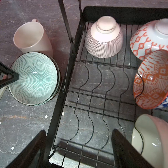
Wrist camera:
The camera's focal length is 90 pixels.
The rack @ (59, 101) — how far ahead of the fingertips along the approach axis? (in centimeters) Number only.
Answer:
11.7
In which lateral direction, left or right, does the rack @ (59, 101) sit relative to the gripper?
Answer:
left
